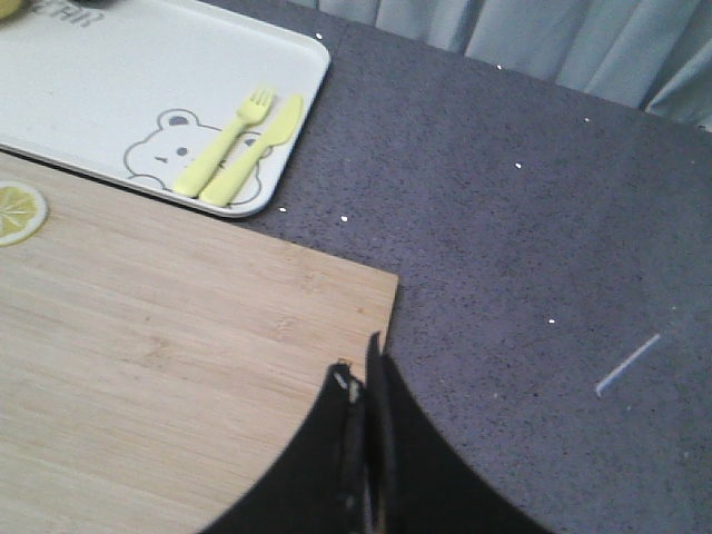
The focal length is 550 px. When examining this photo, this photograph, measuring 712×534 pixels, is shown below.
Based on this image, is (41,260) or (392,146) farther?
(392,146)

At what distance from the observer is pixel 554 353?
0.435m

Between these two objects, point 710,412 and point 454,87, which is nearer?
point 710,412

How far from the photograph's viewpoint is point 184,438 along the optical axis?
327 millimetres

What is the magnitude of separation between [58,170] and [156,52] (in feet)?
0.595

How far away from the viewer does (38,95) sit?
1.602ft

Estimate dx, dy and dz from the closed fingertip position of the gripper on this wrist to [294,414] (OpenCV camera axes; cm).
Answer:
(-4.0, 7.0, 23.2)

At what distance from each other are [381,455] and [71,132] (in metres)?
0.476

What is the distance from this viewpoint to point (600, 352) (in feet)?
1.459

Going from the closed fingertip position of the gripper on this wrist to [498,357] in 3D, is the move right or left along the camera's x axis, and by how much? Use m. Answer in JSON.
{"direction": "right", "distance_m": 0.110}

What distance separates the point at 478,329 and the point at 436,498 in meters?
0.379

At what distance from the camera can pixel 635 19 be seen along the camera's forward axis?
0.590 m

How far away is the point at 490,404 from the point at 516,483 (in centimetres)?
5.4

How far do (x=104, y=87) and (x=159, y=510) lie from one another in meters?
0.382

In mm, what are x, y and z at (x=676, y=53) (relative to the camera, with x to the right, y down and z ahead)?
(370, -229, 631)

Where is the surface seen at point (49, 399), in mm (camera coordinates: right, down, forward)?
(-179, 86, 326)

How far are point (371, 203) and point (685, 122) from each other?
44.6cm

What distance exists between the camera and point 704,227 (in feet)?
1.848

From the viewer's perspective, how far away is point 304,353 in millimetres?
374

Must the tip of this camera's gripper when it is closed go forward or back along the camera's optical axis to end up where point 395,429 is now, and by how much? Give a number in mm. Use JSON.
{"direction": "back", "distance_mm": 32}

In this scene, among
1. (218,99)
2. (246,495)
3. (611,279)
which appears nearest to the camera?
(246,495)

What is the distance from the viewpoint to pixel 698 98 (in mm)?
665

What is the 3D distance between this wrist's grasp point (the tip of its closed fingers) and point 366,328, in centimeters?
27.9

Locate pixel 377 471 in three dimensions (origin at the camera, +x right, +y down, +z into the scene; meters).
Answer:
(0.004, 0.034, 0.085)

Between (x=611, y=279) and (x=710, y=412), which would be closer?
(x=710, y=412)

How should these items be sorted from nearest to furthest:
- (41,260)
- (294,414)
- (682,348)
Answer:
1. (294,414)
2. (41,260)
3. (682,348)

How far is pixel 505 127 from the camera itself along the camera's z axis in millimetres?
602
